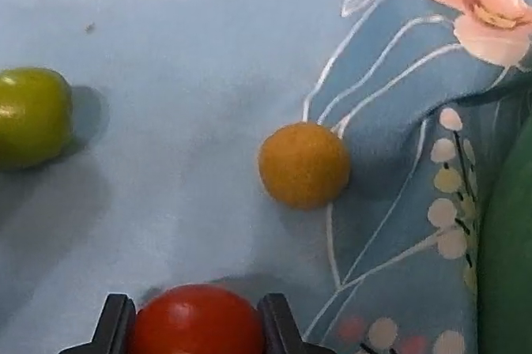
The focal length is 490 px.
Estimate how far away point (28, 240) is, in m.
0.148
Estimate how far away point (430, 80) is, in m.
0.130
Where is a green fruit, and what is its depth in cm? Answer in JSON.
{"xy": [11, 123], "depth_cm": 14.2}
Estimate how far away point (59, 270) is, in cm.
14.3
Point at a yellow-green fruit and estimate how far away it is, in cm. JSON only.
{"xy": [306, 163], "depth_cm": 13.3}
